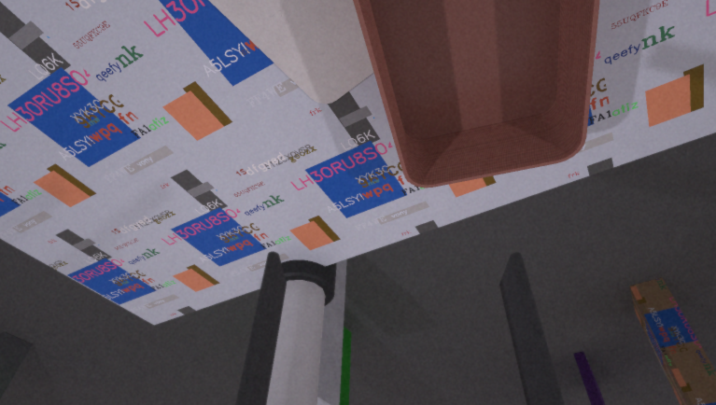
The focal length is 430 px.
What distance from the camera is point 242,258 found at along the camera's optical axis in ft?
1.843

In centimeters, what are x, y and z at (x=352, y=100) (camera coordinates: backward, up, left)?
(-39.3, 9.3, 0.5)

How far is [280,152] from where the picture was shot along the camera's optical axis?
1.436 ft

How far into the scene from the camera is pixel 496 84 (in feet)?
1.217

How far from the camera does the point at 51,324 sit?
7.689 feet

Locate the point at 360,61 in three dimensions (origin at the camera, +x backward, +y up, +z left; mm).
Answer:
(-363, 119, -3)

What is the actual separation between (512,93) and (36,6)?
0.390 meters

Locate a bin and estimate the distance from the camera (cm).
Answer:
(481, 71), 36.3 cm

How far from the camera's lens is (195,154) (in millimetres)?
442

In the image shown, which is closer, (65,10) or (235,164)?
(65,10)

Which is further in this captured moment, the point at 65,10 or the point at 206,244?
the point at 206,244

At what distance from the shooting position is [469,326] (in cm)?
228.0

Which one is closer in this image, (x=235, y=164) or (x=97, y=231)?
(x=235, y=164)

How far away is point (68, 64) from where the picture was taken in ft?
1.235

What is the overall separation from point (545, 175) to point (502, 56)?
0.511ft

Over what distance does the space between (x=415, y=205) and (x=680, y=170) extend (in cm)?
147.4

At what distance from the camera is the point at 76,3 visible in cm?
33.9

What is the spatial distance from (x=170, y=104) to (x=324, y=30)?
0.534 ft
